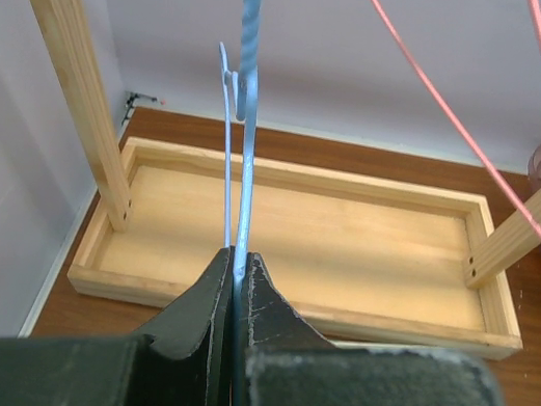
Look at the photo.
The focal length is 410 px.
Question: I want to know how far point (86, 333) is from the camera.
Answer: Approximately 50 centimeters.

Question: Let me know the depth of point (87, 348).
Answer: It's roughly 3 centimeters from the lens.

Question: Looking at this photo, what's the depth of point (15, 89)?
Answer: Roughly 44 centimeters from the viewpoint.

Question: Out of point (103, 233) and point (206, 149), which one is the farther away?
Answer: That would be point (206, 149).

